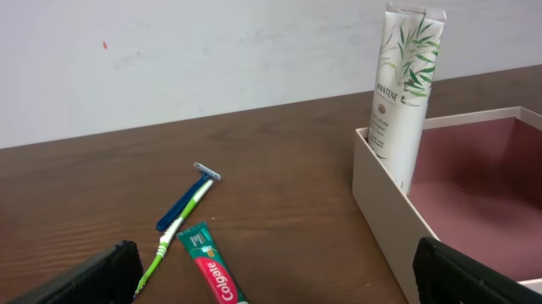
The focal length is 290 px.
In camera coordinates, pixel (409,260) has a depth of 8.5 centimeters.
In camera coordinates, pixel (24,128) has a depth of 57.2 centimeters.
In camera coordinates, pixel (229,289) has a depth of 24.7 centimeters.
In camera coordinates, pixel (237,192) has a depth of 39.1 centimeters.
